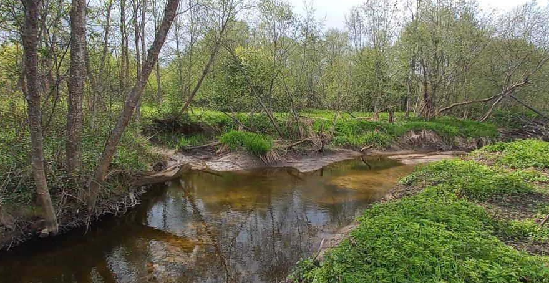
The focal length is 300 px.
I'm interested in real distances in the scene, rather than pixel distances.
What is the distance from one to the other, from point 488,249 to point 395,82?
1919 cm

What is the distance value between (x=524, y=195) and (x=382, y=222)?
4.61 meters

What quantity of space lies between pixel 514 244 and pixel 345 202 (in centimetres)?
564

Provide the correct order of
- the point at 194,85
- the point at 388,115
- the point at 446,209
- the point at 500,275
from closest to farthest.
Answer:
the point at 500,275 < the point at 446,209 < the point at 194,85 < the point at 388,115

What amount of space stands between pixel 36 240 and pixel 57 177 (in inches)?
58.5

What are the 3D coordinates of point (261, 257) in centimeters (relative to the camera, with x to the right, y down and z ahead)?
(-29, 264, 705)

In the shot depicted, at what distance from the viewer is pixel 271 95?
17138mm

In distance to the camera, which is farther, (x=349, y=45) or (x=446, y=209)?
(x=349, y=45)

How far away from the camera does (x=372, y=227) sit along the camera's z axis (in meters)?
5.53

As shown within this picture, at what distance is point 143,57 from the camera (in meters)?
13.5

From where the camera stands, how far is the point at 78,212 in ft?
26.4

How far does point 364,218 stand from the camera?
20.8 feet

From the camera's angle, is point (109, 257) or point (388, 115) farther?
point (388, 115)

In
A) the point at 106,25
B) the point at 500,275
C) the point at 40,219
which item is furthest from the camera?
the point at 106,25

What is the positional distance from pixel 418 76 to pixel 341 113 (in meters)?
6.28

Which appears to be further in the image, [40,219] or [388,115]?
[388,115]

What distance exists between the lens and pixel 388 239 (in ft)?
16.4

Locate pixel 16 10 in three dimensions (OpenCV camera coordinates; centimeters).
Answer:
(-545, -278, 652)

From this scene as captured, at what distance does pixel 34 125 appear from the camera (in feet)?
20.1

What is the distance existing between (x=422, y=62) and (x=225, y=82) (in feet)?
46.3

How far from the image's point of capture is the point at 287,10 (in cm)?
1510

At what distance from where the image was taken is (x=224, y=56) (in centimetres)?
1580

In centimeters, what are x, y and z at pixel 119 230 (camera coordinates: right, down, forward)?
(-413, 237, 836)
